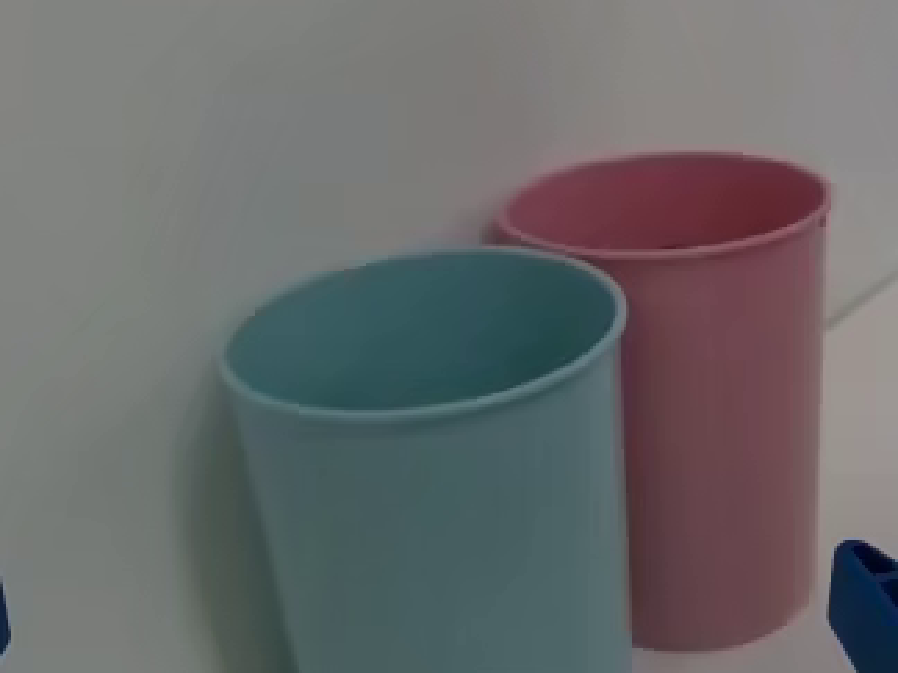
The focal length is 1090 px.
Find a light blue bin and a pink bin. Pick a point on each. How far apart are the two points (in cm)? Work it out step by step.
Light blue bin: pixel (447, 549), depth ≈ 39.6 cm
Pink bin: pixel (694, 397), depth ≈ 50.5 cm
Offset in the image plane ≈ 12.4 cm
Depth offset = 50.5 - 39.6 = 10.9 cm
Distance = √(offset in the image plane² + depth offset²) = √(12.4² + 10.9²) = 16.5 cm
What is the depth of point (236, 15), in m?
0.467
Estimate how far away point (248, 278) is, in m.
0.493
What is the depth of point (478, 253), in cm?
50.8
